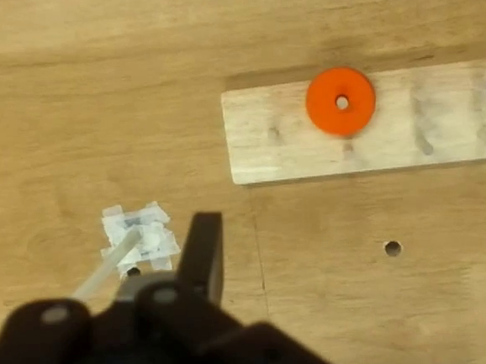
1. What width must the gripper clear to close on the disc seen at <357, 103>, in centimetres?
3.8 centimetres
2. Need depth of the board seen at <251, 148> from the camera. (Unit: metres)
0.352 metres
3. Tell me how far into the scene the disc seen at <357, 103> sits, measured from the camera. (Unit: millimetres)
334 millimetres
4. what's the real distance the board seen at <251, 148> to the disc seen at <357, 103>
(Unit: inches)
2.6 inches
